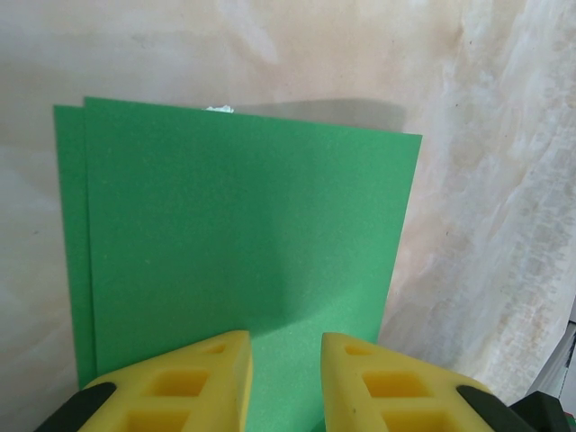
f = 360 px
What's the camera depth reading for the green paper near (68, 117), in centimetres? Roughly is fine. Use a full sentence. Looking through the camera, the green paper near (68, 117) is about 6 cm away.
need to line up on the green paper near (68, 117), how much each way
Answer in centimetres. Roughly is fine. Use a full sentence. For a straight-on approach to the green paper near (68, 117), shift the end effector 3 cm to the left and 6 cm up.
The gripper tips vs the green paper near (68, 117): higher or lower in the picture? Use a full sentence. In the picture, the gripper tips appear lower than the green paper near (68, 117).
